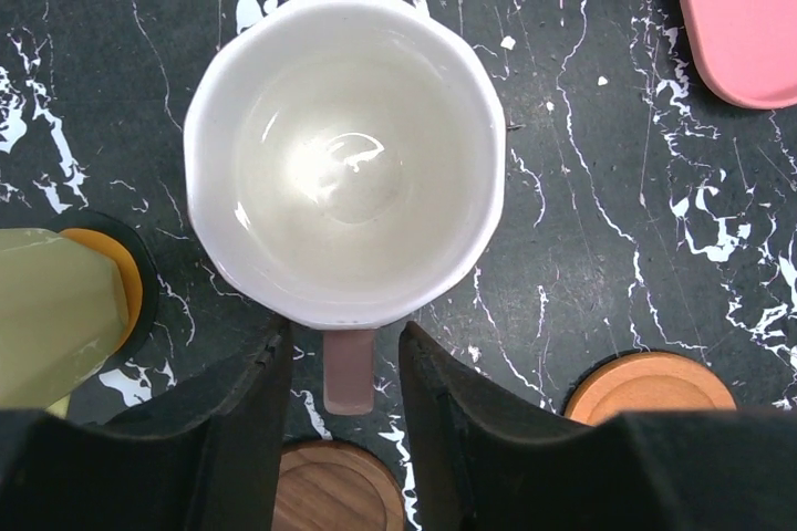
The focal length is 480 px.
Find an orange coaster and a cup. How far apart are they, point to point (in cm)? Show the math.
Orange coaster: at (651, 381), depth ≈ 24.2 cm
Cup: at (344, 127), depth ≈ 13.7 cm
Offset across the image ≈ 18.3 cm
Depth offset = 24.2 − 13.7 = 10.5 cm
Total distance = √(offset across the image² + depth offset²) = √(18.3² + 10.5²) = 21.1 cm
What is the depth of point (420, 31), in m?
0.114
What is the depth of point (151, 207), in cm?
24.4
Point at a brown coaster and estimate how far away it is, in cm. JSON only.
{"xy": [338, 487], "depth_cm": 25.8}
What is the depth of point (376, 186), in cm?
14.1
